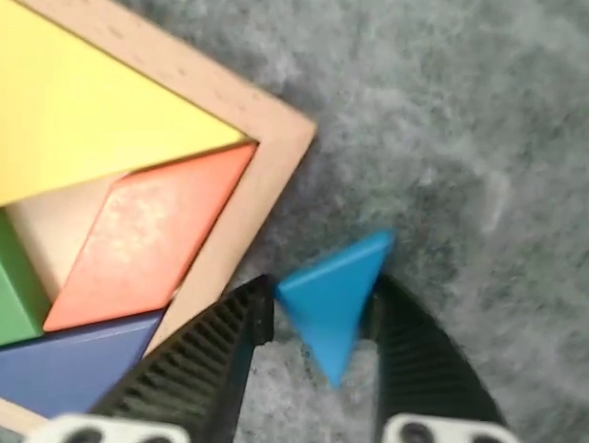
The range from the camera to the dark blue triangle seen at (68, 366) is 12 centimetres.
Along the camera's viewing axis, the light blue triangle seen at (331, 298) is 11 centimetres out.
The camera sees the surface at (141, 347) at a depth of 12 centimetres.
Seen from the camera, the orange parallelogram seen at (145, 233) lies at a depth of 11 centimetres.
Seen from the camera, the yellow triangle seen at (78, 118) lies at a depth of 10 centimetres.
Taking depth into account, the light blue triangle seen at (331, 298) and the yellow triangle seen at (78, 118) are 7 centimetres apart.
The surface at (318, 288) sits 11 centimetres from the camera.
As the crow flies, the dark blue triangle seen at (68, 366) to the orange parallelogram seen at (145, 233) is 5 centimetres.
